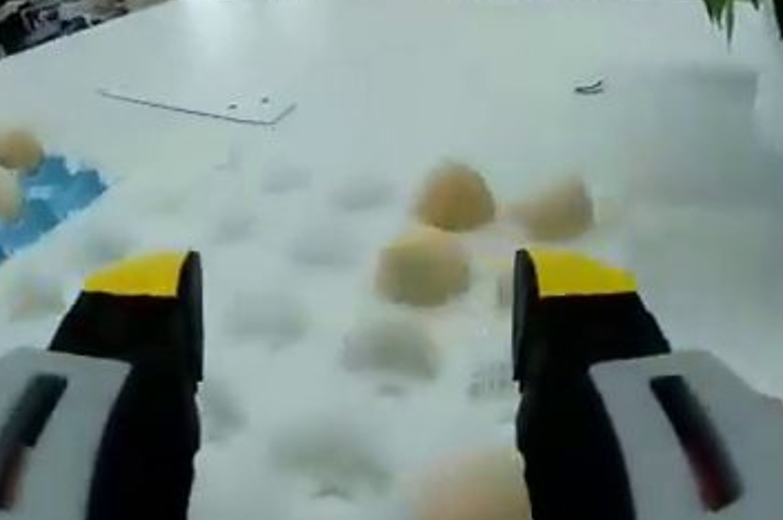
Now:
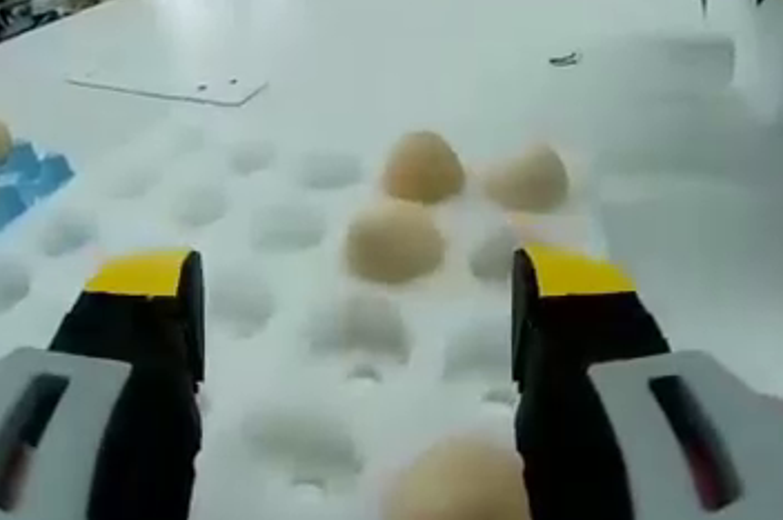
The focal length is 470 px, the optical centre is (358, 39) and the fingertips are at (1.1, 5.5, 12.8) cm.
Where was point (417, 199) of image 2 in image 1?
[447, 226]
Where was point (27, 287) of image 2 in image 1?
[60, 299]
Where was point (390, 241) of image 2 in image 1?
[420, 265]
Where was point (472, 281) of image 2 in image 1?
[499, 306]
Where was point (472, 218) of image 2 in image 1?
[501, 246]
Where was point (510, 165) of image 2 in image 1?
[538, 193]
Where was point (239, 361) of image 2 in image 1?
[269, 376]
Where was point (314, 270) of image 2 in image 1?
[345, 291]
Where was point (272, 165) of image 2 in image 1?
[304, 186]
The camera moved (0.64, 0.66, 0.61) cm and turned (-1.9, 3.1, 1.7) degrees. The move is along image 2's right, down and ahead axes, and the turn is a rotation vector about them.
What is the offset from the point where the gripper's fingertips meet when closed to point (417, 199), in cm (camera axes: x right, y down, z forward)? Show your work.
Match in image 1: (447, 226)
Lens distortion: small
Corrected for the turn = (447, 226) rotated by (1.9, -3.1, -1.7) degrees = (425, 204)
Shift in x = 425 - 417 = 8 px, too small to triangulate
Estimated depth ≈ 21.1 cm
Right of the camera ≈ 2.8 cm
Down from the camera ≈ 7.5 cm
Offset = (right, down, depth) - fingertips = (2.8, 7.5, 21.1) - (1.1, 5.5, 12.8) = (1.7, 2.0, 8.3) cm
Would closing now pinch that exact spot? no
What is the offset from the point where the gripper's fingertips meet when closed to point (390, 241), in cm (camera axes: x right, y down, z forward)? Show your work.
Match in image 1: (420, 265)
Lens distortion: too large to triangulate
Estimated depth ≈ 17.5 cm
Right of the camera ≈ 1.3 cm
Down from the camera ≈ 8.1 cm
Offset = (right, down, depth) - fingertips = (1.3, 8.1, 17.5) - (1.1, 5.5, 12.8) = (0.2, 2.6, 4.7) cm
Would closing now pinch that exact spot? no
